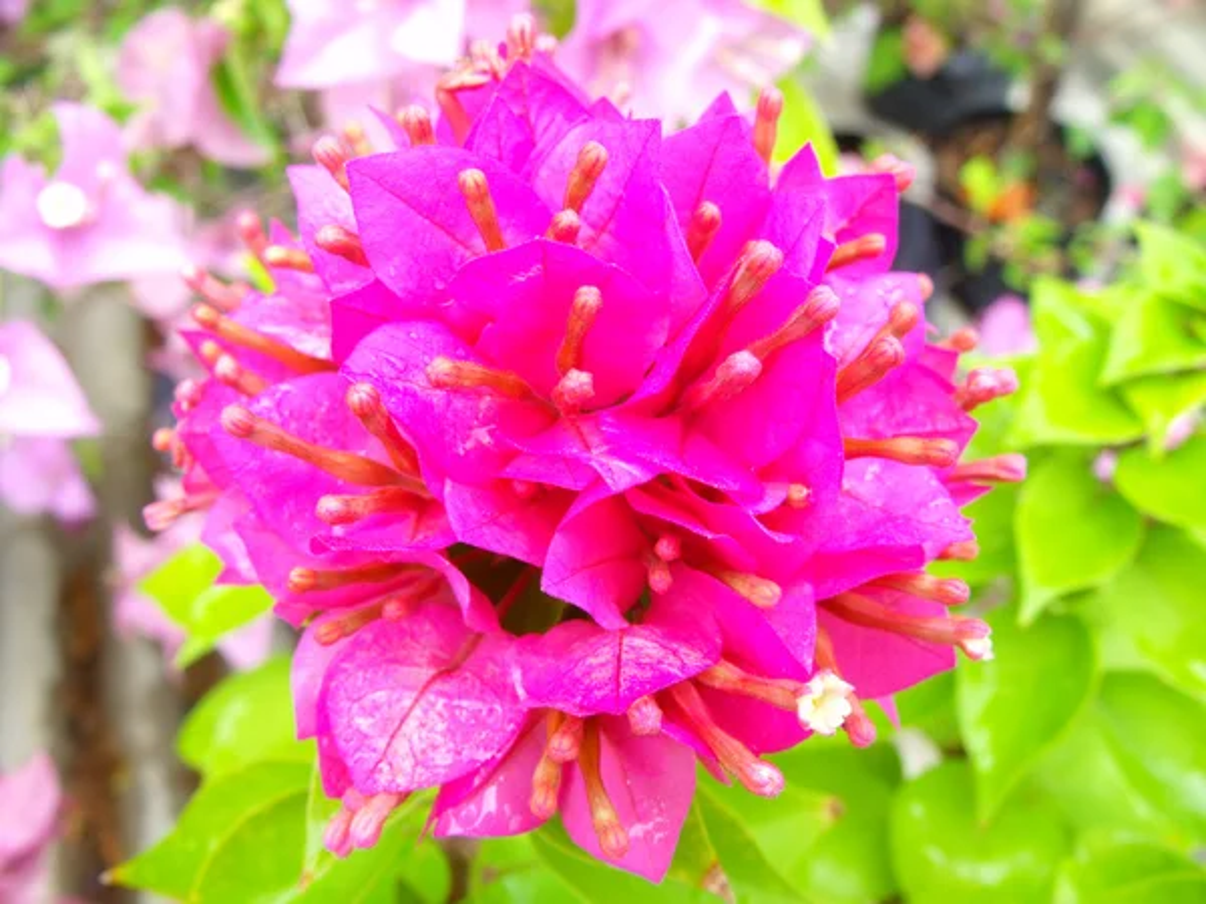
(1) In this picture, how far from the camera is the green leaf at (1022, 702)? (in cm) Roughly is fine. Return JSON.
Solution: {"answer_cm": 27}
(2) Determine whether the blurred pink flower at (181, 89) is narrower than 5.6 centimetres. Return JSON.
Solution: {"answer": true}
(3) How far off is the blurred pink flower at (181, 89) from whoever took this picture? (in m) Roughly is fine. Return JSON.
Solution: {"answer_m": 0.34}
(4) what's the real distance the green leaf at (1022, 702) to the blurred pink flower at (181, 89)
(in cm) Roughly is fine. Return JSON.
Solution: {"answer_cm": 21}
